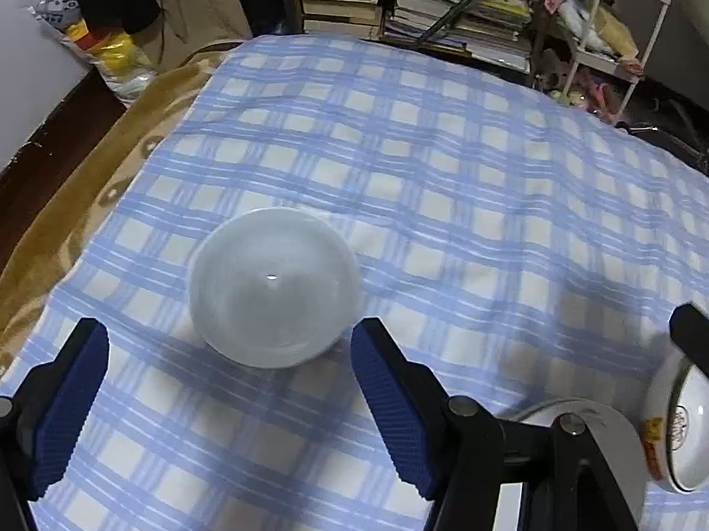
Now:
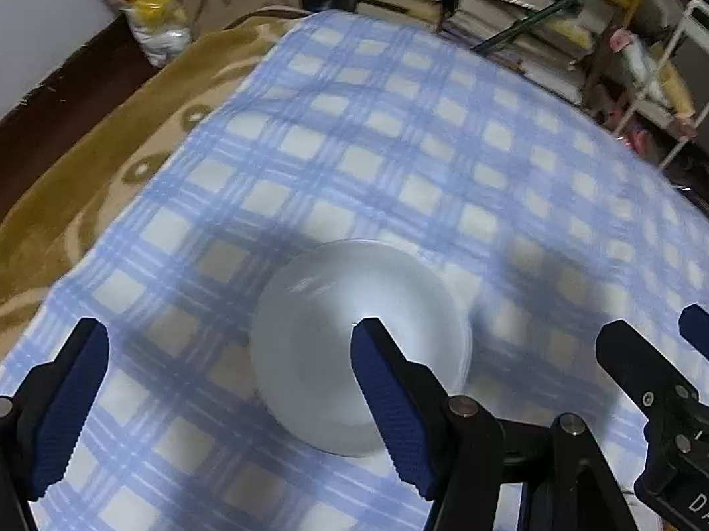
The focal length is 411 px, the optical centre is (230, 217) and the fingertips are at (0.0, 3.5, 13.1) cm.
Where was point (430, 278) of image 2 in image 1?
[338, 239]
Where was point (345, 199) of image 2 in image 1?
[267, 187]
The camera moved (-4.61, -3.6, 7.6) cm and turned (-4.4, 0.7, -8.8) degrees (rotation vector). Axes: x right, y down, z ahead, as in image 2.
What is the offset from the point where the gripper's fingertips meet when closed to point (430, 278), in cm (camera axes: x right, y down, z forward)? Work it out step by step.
Same point in image 1: (338, 239)
Lens distortion: too large to triangulate
Depth ≈ 19.6 cm
Right of the camera ≈ 10.5 cm
Down from the camera ≈ 3.2 cm
From the fingertips = (right, down, depth) - fingertips = (10.5, 3.2, 19.6) - (0.0, 3.5, 13.1) = (10.5, -0.3, 6.5) cm
Is that point where the fingertips would close? no
